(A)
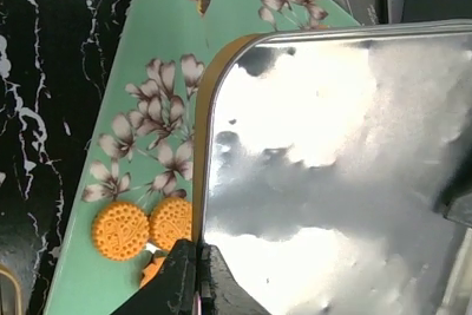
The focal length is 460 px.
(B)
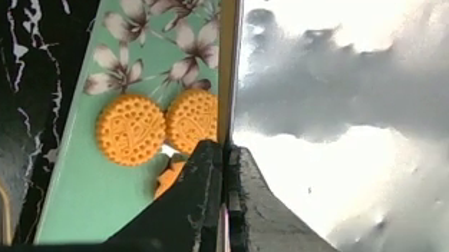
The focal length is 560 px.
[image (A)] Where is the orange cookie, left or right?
left
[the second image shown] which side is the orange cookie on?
left
